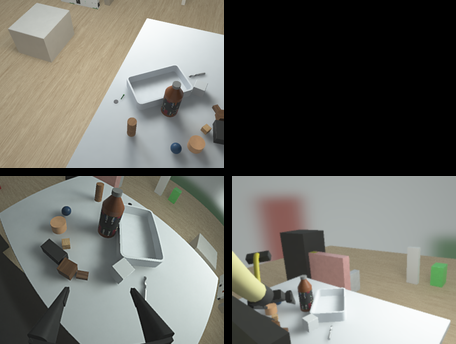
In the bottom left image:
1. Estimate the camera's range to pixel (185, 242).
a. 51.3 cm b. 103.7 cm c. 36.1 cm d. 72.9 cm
a
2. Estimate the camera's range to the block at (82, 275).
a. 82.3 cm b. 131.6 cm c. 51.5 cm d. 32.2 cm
d
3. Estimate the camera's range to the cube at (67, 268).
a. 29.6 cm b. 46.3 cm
a
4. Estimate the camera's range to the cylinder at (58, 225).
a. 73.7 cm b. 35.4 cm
b
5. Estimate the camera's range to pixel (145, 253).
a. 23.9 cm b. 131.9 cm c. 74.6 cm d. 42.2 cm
d
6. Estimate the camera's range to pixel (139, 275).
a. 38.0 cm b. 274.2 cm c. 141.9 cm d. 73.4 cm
a
